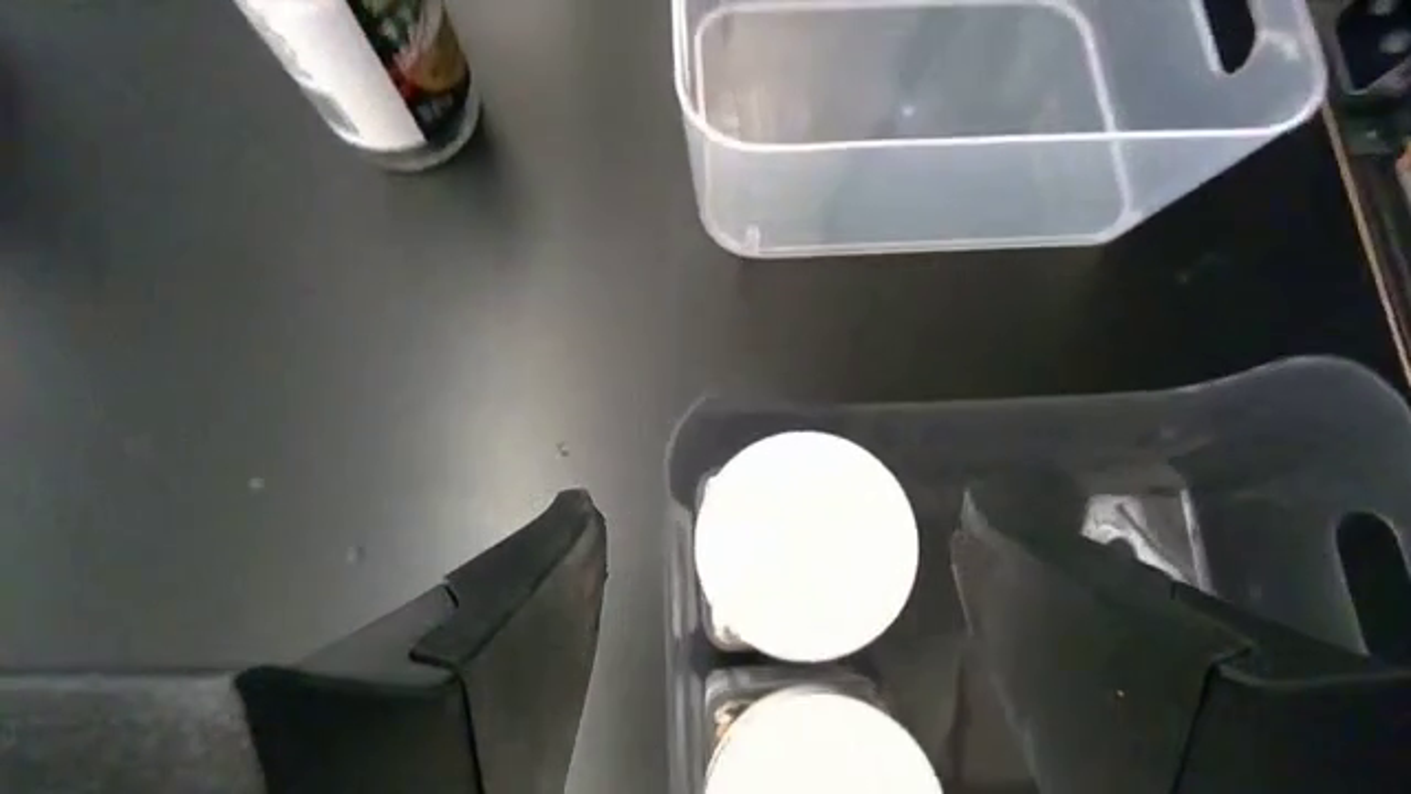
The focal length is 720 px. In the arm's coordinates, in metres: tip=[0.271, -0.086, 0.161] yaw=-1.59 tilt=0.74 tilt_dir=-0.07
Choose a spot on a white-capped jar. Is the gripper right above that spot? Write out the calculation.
White-capped jar: at (805, 543)
Where the gripper would land: (757, 568)
Gap right in the image: about 0.010 m
Gap up in the image: about 0.005 m
Image right, in the arm's axes = (cos(yaw), sin(yaw)) = (cos(-1.59), sin(-1.59)) = (-0.019, -1.000)
Image up, in the arm's axes = (-sin(yaw), cos(yaw)) = (1.000, -0.019)
Move = gap right * image right + gap up * image up = 0.010 * (-0.019, -1.000) + 0.005 * (1.000, -0.019) = (0.005, -0.010) m
New position = tip + move = (0.271, -0.086) + (0.005, -0.010) = (0.276, -0.096) m
Length of the move = sqrt(0.005^2 + (-0.010)^2) = 0.011 m
Lined up (within 0.02 m)? 0.011 < 0.02, so yes
